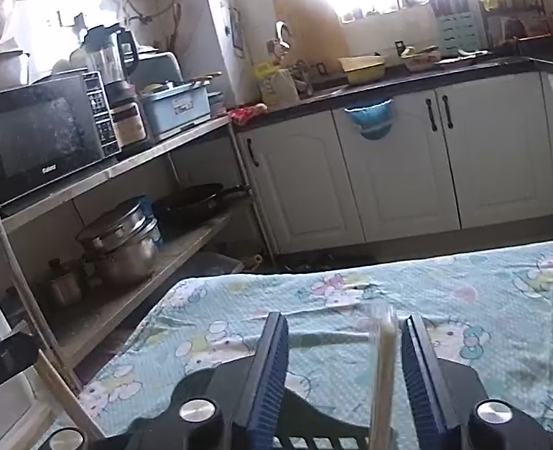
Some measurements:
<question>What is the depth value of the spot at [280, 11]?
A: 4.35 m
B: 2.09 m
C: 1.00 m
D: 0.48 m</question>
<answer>B</answer>
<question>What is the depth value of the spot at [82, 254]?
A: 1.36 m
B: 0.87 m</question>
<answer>A</answer>
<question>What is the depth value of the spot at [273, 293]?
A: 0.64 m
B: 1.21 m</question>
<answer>A</answer>
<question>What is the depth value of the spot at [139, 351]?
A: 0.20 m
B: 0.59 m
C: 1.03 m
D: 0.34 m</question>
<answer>B</answer>
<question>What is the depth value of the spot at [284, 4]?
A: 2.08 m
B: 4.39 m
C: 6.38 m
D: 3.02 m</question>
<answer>A</answer>
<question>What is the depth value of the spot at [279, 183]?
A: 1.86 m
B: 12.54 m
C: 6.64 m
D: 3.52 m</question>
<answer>A</answer>
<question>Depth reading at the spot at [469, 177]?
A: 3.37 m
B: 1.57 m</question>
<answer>B</answer>
